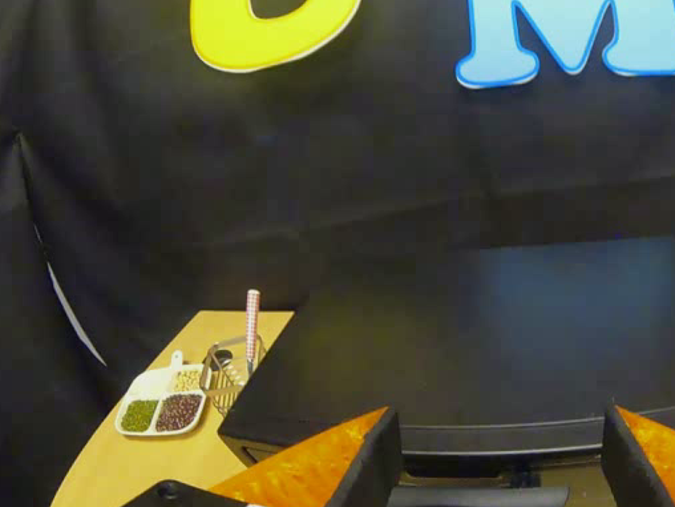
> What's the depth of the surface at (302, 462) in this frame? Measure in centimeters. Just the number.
11.2
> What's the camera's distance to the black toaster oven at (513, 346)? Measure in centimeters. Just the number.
22.8
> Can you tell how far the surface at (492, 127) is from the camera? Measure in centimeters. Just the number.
49.8
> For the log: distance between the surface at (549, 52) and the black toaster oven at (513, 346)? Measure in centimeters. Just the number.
43.8
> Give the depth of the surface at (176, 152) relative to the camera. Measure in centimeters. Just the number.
63.8
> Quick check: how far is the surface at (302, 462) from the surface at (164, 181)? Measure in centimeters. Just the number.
65.5
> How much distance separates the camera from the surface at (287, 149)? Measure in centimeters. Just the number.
58.6
